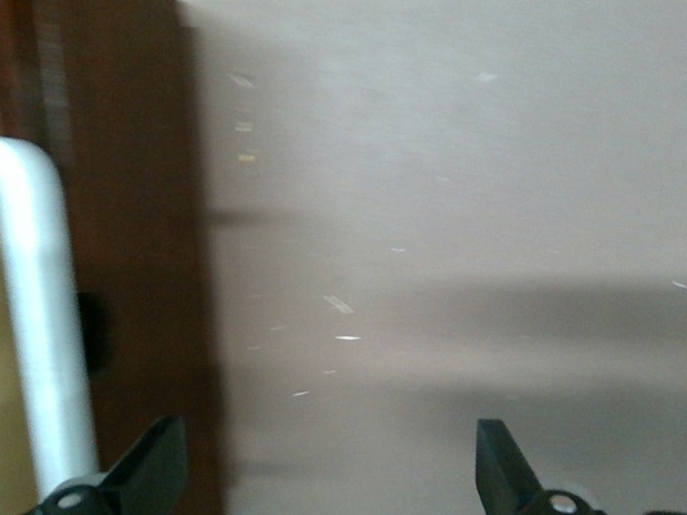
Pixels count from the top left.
Where along the depth axis is pixel [63, 299], counting from the camera?
Somewhere near 172mm.
distance from pixel [248, 68] to pixel [670, 131]?
Close to 228mm.
Pixel [206, 461] is how far from pixel [63, 299]?
Somewhere around 182mm.
For this image, determine the depth of pixel [248, 68].
It's about 293mm away.
What is the Euclidean distance between pixel [203, 170] and pixel [398, 12]?
About 147mm.
So is pixel [203, 170] further from the camera than 700mm, would you say? Yes or no?
No.
Which has the larger depth value, pixel [670, 131] or pixel [313, 268]?
Pixel [313, 268], by depth.
Looking at this photo, what's the depth of pixel [398, 12]?
I'd estimate 266mm.
